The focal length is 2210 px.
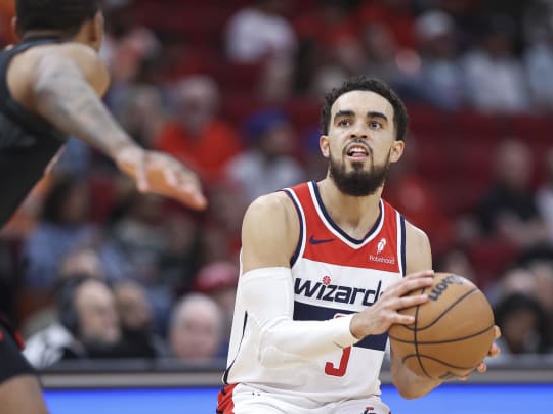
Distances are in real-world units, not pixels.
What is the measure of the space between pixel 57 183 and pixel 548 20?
14.7m

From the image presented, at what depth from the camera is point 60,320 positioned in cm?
1599

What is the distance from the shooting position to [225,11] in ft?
92.0

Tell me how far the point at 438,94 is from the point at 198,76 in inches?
143

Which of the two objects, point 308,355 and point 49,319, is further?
point 49,319

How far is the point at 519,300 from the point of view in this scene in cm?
1825

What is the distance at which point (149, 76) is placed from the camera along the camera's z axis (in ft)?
73.8

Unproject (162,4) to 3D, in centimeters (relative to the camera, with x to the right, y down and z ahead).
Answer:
(-143, -253, 2766)

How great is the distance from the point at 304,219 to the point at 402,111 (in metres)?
0.68

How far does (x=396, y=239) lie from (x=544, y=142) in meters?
19.2

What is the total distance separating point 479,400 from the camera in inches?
605

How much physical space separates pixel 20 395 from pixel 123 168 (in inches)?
30.4

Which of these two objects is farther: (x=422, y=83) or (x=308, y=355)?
(x=422, y=83)

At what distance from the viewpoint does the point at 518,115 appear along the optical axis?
28031 millimetres

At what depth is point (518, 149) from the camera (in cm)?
2488

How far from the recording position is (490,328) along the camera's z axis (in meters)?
8.13

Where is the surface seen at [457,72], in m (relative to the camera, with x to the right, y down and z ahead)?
(2.30, -1.72, 28.12)

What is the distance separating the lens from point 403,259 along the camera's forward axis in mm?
9159

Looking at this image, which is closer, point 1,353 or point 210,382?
point 1,353

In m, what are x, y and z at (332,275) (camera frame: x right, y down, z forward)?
(0.22, 0.27, 8.79)

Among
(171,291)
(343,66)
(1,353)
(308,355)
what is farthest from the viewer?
(343,66)

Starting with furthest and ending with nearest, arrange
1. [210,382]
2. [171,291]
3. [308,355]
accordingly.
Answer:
[171,291], [210,382], [308,355]

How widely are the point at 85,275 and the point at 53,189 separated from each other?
239 cm
